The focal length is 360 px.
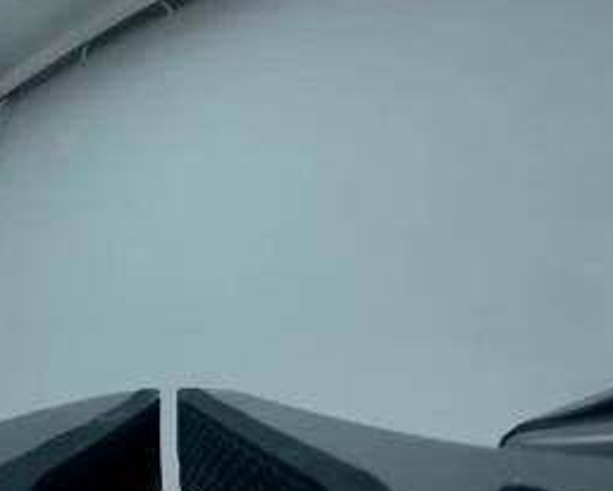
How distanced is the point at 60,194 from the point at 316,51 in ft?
3.520

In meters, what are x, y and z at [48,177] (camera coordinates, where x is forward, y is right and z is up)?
(1.184, -1.025, 0.278)

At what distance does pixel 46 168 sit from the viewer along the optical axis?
120.5cm

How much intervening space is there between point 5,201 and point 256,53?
4.135 feet

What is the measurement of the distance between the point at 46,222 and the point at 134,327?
0.617 meters

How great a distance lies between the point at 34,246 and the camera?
1085 mm

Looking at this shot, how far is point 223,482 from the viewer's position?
0.280ft

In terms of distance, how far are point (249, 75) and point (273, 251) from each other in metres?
0.633

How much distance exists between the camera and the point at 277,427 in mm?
88

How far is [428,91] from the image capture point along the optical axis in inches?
39.16

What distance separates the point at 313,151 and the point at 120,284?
0.689 m

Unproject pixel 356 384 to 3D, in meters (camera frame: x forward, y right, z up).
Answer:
(0.798, 0.118, -0.298)

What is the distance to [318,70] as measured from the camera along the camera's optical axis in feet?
3.587

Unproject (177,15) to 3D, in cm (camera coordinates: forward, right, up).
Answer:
(134.8, -50.1, 103.3)

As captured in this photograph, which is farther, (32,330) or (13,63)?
(13,63)

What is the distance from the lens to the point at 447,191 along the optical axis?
35.55 inches

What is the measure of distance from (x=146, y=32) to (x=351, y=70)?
979 mm

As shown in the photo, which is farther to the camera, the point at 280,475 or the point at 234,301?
the point at 234,301

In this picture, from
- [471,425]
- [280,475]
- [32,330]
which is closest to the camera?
[280,475]

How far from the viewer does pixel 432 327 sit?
813 millimetres

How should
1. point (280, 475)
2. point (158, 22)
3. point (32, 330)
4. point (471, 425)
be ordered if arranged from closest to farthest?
point (280, 475) < point (471, 425) < point (32, 330) < point (158, 22)

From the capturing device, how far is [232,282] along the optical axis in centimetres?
92.5

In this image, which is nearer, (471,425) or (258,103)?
(471,425)
